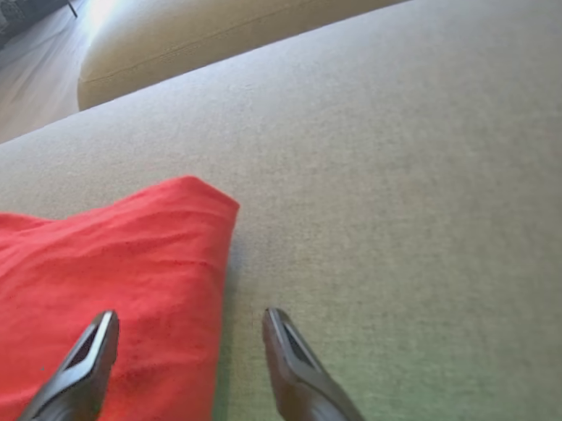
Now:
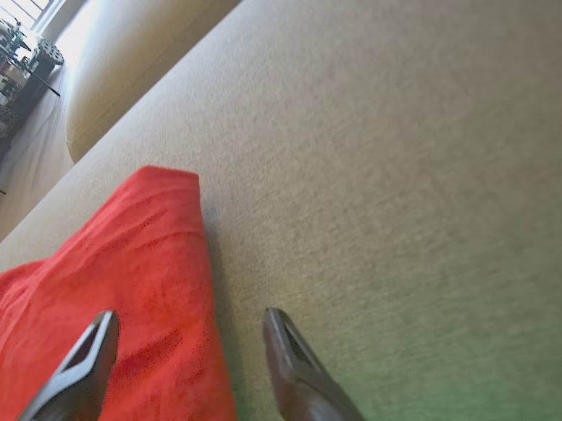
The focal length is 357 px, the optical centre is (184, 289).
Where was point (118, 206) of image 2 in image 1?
[151, 208]
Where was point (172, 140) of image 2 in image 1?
[214, 146]
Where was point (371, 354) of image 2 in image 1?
out of view
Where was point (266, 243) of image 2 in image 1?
[292, 308]
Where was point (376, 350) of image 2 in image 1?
out of view
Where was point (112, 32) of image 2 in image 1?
out of view
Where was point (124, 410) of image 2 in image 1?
out of view
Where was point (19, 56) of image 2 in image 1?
out of view
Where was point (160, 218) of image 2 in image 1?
[195, 242]
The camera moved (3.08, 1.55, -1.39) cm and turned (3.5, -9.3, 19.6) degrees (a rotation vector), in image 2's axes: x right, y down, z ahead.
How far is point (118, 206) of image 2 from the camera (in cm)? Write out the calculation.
In image 1: (151, 208)
Lens distortion: small
Corrected for the turn = (151, 208) rotated by (-3.5, 9.3, -19.6) degrees = (187, 236)
Shift in x = 187 - 118 = 69 px
Pixels from centre = 187 - 184 = 3 px
Depth = (focal length × move right - pixels from centre × move ahead) / shift = (357 × 3.08 - 3 × (-1.39)) / 69 = (1099.56 - (-4.17)) / 69 = 1103.73 / 69 = 16.0 cm
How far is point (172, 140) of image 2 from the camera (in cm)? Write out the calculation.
In image 1: (214, 146)
Lens distortion: small
Corrected for the turn = (214, 146) rotated by (-3.5, 9.3, -19.6) degrees = (225, 157)
Shift in x = 225 - 172 = 53 px
Pixels from centre = 225 - 184 = 41 px
Depth = (focal length × move right - pixels from centre × move ahead) / shift = (357 × 3.08 - 41 × (-1.39)) / 53 = (1099.56 - (-56.99)) / 53 = 1156.55 / 53 = 21.8 cm
